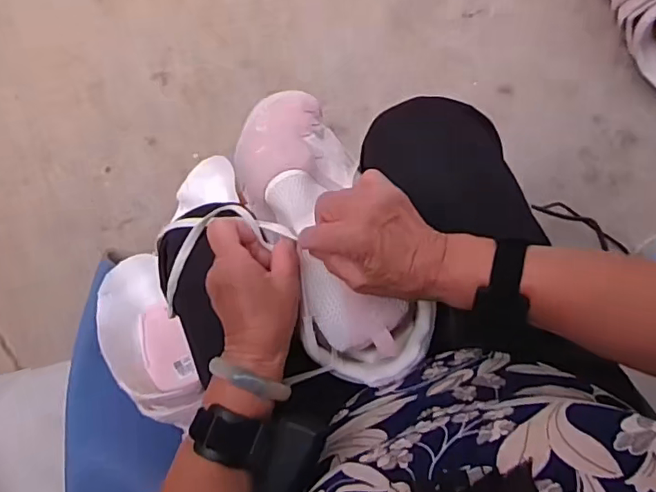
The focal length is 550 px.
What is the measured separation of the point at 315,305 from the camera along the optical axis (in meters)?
0.46

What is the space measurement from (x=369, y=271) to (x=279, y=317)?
7.9 centimetres

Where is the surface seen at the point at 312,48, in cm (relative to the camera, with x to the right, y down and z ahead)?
(-2.6, -33.5, 93.9)

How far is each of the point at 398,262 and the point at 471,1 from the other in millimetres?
686

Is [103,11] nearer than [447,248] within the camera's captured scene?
No

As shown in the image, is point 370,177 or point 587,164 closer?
point 370,177

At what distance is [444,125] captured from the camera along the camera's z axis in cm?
53.7

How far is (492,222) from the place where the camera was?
0.54 m

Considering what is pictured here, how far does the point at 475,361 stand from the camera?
1.502 ft

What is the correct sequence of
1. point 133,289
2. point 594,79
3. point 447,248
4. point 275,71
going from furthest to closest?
point 275,71, point 594,79, point 133,289, point 447,248

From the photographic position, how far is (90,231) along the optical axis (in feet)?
3.17

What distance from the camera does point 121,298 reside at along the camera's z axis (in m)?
0.71

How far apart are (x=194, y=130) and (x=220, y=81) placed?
9.7 centimetres

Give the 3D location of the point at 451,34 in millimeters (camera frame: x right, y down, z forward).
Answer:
(205, -350, 913)

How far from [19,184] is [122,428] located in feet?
1.55

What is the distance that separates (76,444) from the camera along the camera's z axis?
92.2 cm

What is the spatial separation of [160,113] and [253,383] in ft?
2.31

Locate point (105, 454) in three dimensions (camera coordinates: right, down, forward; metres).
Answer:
(-0.375, 0.352, 0.932)

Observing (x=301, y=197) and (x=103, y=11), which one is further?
(x=103, y=11)

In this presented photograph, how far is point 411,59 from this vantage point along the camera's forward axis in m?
0.91

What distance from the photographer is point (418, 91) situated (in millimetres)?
912

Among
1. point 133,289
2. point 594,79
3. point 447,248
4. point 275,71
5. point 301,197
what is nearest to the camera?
point 447,248

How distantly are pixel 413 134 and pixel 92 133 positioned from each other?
0.67m
